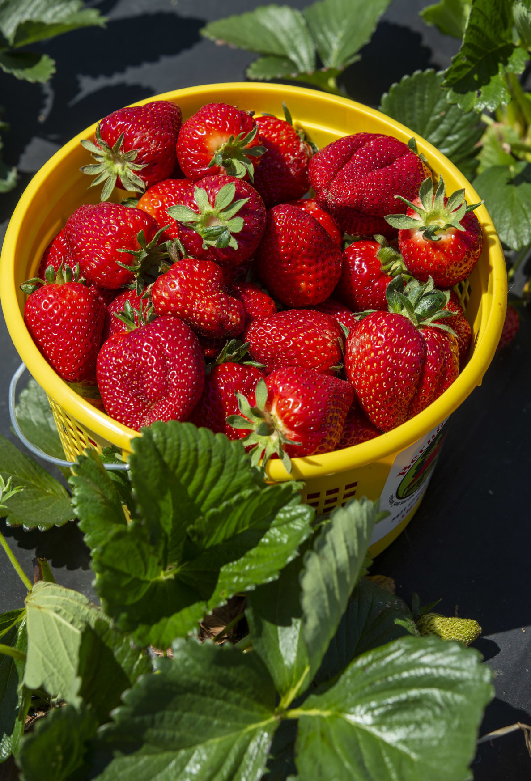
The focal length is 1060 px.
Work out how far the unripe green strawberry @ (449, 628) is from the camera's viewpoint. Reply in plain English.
The picture puts the unripe green strawberry @ (449, 628) at a depth of 401 mm.
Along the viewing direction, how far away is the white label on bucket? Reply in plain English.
Seen from the camera, the white label on bucket lies at a depth of 400 mm.
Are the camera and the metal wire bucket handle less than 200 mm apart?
No.
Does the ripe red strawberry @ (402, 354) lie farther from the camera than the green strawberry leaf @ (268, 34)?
No.
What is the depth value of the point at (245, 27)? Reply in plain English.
The point at (245, 27) lies at roughly 559 mm from the camera.
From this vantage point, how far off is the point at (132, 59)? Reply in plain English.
From where the picture was taken, the point at (132, 59) is about 605 mm away.
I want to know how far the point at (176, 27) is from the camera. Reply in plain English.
The point at (176, 27) is at a depth of 617 mm.
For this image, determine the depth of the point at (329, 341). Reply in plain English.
The distance from the camera to the point at (329, 341) is 388 mm.
